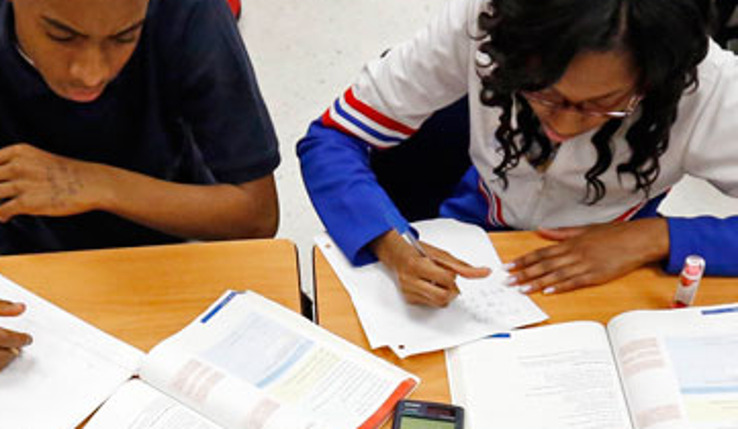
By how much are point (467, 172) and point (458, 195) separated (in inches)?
1.7

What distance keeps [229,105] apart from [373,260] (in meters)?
0.30

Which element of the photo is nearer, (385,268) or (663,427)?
(663,427)

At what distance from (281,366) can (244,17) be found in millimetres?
2049

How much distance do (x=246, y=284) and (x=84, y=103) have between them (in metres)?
0.36

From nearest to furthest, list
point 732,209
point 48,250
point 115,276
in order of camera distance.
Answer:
point 115,276 < point 48,250 < point 732,209

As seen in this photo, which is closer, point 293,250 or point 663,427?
point 663,427

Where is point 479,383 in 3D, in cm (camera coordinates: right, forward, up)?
(13, 111, -20)

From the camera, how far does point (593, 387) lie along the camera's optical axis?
1100 mm

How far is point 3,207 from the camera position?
3.75ft

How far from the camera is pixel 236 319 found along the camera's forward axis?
1164 millimetres

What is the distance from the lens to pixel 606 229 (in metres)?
1.28

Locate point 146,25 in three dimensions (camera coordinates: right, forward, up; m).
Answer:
(-0.31, 1.22, 0.26)

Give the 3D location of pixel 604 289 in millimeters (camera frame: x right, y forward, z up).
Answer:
(323, 1247, -102)

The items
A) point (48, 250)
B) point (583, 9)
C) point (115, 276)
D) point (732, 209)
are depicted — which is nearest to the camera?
point (583, 9)

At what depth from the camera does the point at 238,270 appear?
124 centimetres

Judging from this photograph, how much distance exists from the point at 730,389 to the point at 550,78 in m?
0.42

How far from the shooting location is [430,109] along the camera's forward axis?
1385 millimetres

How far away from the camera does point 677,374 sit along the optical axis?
109 cm

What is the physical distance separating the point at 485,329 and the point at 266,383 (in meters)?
0.29

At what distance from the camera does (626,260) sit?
49.2 inches

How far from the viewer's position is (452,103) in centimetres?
141

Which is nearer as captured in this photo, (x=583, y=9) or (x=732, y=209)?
(x=583, y=9)
